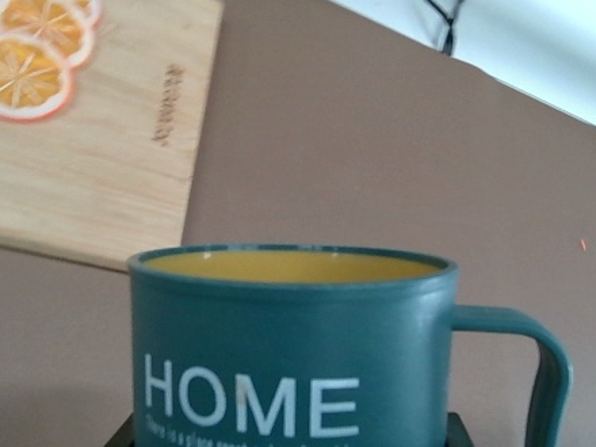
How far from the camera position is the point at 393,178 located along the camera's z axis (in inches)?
17.89

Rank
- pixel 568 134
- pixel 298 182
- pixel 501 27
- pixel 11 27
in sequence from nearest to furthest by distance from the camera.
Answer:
pixel 11 27, pixel 298 182, pixel 568 134, pixel 501 27

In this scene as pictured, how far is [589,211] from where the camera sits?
570 millimetres

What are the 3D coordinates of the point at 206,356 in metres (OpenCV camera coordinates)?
(-0.016, 0.023, 0.091)

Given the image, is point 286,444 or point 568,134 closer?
point 286,444

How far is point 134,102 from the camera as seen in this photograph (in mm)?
353

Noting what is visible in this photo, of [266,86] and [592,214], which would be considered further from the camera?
[592,214]

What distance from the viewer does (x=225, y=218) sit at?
14.33 inches

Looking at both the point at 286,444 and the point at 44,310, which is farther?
the point at 44,310

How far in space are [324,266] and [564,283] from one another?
42.8cm

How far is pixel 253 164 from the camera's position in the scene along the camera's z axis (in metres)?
0.395

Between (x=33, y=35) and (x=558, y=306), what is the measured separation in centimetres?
47.3

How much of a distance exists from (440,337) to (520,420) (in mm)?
352

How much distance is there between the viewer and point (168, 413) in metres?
0.097

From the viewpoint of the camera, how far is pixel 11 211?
290 millimetres

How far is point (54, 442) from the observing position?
264mm

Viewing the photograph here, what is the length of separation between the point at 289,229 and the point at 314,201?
0.118 ft

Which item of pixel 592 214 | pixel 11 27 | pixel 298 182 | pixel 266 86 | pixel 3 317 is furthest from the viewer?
pixel 592 214

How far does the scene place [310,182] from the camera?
41.2cm

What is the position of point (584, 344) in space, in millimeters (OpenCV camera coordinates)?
(269, 113, 470)

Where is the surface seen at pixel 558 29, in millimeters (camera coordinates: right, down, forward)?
(378, -281, 749)

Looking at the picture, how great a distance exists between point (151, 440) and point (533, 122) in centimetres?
60.0

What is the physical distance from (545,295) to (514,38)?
0.368 metres
